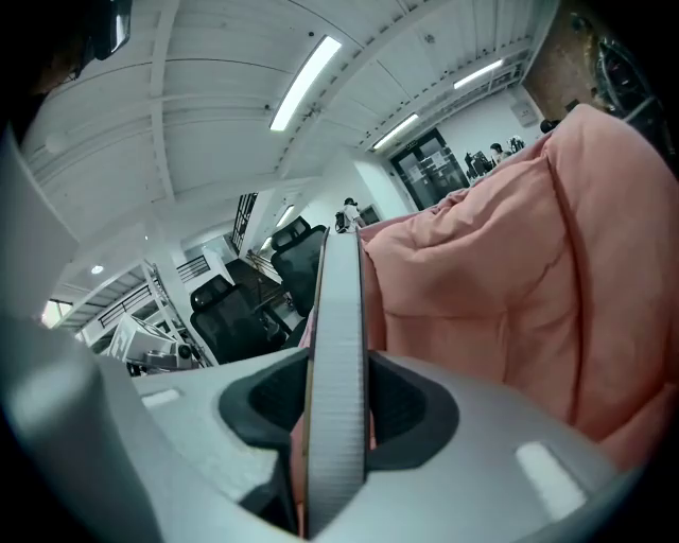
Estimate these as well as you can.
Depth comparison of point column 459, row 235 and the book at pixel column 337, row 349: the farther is point column 459, row 235.
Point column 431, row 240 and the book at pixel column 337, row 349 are 0.22 m apart.
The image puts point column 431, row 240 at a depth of 0.23 m.
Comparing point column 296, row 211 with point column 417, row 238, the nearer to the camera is point column 417, row 238.
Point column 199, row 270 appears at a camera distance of 4.63 m.
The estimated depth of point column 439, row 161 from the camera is 3.38 m.
